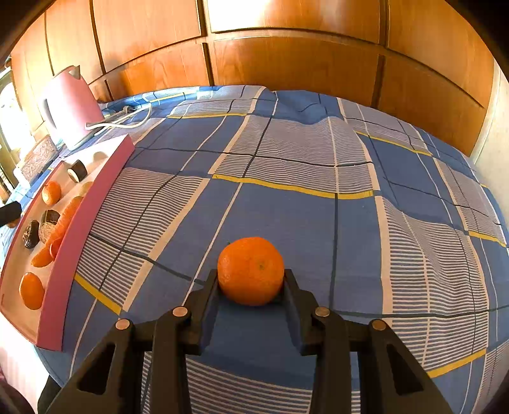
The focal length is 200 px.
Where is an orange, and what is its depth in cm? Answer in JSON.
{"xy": [250, 271], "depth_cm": 10.2}
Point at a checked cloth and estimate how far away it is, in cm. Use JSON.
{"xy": [318, 223], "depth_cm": 15.4}
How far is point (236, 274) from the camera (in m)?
0.102
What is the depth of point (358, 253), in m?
0.132
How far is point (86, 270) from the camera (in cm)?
13.0
